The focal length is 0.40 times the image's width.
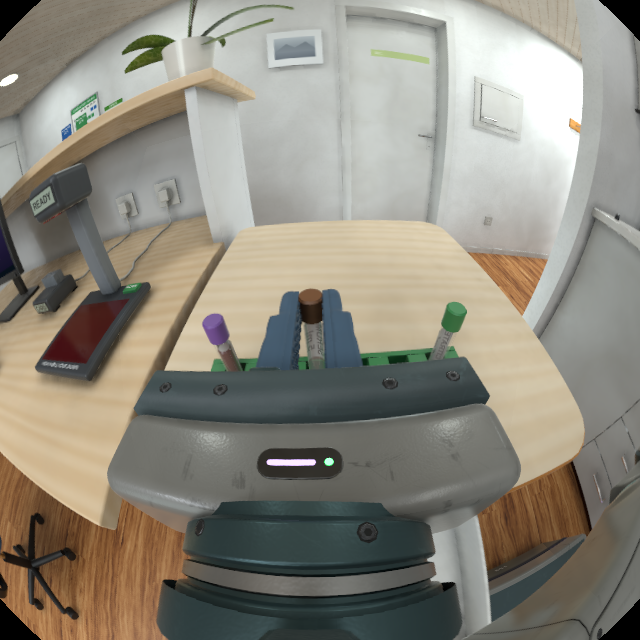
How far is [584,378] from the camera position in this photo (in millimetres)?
616

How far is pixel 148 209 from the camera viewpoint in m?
0.67

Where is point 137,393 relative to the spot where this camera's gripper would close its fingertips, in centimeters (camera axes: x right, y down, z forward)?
(-20.1, 9.3, 6.7)

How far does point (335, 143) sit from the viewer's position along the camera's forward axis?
1485 mm

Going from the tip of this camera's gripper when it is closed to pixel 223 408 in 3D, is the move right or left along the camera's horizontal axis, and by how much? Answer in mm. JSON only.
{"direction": "left", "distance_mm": 22}

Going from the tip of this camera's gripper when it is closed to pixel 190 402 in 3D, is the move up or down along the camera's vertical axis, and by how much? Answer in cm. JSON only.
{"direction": "down", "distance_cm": 3.5}

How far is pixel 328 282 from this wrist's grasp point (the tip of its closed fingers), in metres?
0.21

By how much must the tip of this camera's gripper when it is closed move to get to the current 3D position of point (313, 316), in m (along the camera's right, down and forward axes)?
(0.001, 0.008, -0.010)

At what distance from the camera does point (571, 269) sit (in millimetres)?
676

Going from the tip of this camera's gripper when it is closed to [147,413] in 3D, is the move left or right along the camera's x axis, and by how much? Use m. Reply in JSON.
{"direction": "left", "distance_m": 0.048}

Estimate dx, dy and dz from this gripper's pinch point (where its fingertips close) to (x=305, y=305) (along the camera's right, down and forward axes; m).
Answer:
(-0.003, 0.002, -0.015)

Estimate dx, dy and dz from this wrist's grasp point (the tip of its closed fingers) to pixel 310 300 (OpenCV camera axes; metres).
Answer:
(0.000, -0.001, -0.015)

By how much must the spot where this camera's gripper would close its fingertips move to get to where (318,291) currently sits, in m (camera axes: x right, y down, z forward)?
(0.004, -0.007, -0.009)

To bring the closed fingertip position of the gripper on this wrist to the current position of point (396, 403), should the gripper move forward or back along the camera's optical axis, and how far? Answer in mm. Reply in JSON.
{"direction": "back", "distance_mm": 99}

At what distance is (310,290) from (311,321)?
0.062ft

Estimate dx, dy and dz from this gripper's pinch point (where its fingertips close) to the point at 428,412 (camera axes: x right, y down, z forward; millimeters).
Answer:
(35, 35, -101)

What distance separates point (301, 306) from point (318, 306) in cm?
1.0

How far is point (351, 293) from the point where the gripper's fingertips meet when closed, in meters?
0.19

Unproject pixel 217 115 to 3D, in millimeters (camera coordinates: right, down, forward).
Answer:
(-226, -451, 405)
